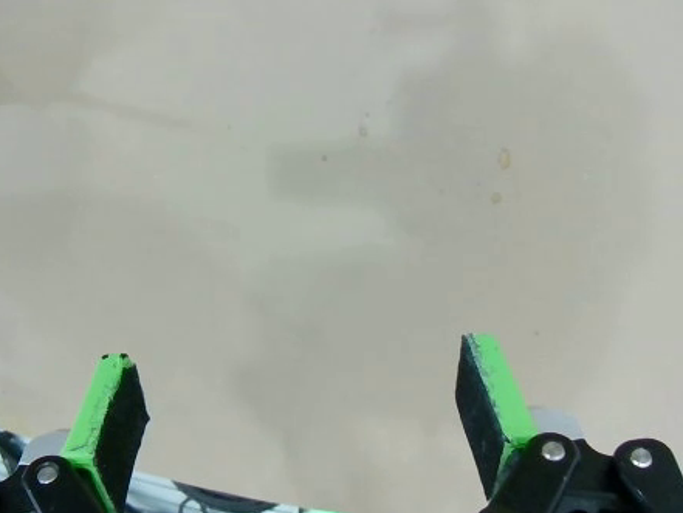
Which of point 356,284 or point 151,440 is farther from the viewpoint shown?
point 151,440

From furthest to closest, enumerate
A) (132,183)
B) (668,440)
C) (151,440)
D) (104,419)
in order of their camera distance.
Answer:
(151,440), (668,440), (132,183), (104,419)

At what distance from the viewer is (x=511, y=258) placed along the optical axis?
0.32m

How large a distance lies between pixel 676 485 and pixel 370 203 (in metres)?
0.24

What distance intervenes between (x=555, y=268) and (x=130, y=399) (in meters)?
0.26

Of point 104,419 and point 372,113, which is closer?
point 104,419

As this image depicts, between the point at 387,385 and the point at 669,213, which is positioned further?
the point at 387,385

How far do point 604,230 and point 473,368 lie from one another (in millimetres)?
217

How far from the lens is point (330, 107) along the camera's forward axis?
0.968 ft

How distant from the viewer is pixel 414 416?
0.37 metres

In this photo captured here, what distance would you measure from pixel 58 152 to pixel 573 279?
0.33m

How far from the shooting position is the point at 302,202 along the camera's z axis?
318 millimetres

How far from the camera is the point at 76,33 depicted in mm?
293

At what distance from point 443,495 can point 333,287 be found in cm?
19.1

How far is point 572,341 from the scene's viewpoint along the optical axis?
1.087ft

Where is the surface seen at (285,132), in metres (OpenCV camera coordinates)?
(-0.030, -0.068, 0.303)

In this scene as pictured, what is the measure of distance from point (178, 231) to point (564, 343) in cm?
25.1

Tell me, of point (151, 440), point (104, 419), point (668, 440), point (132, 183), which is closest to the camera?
point (104, 419)

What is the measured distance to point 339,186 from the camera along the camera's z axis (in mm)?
312

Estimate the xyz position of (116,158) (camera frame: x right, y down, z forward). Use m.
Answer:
(-0.137, -0.060, 0.322)

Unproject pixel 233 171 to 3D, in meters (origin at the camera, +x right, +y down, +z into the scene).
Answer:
(-0.062, -0.049, 0.316)

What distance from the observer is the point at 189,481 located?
425 millimetres

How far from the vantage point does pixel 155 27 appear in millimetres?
287
